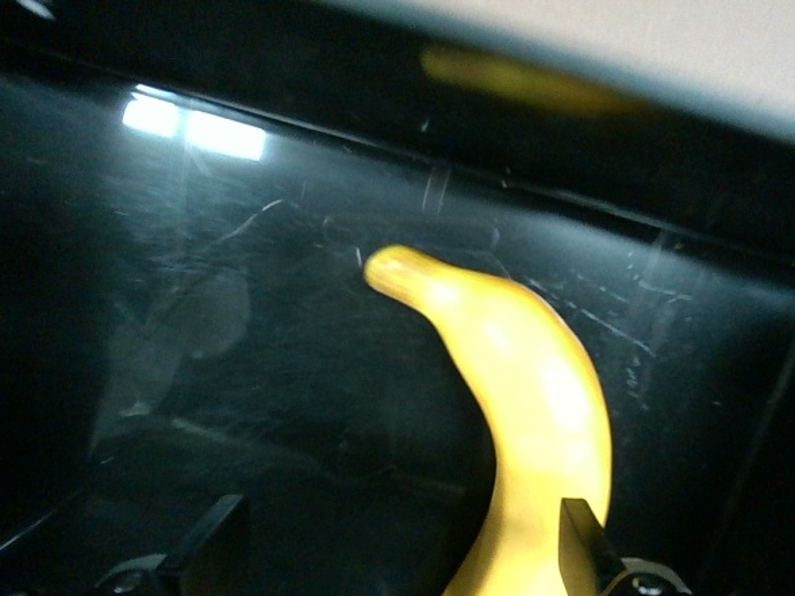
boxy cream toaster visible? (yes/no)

no

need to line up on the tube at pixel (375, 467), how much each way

I don't see the tube anywhere in the frame.

Please give the horizontal and the vertical move that line up the jaws with the banana at pixel (522, 445).

It needs 3.6 centimeters right and 2.8 centimeters up.

